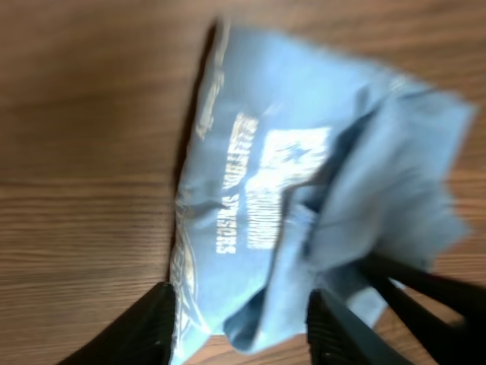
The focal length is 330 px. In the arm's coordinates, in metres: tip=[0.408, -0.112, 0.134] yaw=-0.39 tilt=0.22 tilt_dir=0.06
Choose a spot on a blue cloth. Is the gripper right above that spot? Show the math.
Blue cloth: at (327, 137)
Where the gripper would land: (206, 172)
Gap right in the image: about 0.080 m
Gap up in the image: about 0.018 m
Image right, in the arm's axes = (cos(yaw), sin(yaw)) = (cos(-0.39), sin(-0.39)) = (0.925, -0.380)
Image up, in the arm's axes = (-sin(yaw), cos(yaw)) = (0.380, 0.925)
Move = gap right * image right + gap up * image up = 0.080 * (0.925, -0.380) + 0.018 * (0.380, 0.925) = (0.081, -0.014) m
Goal = tip + move = (0.408, -0.112) + (0.081, -0.014) = (0.489, -0.126) m
Distance to move = sqrt(0.081^2 + (-0.014)^2) = 0.082 m
Lined up (within 0.02 m)? 0.082 >= 0.02, so no
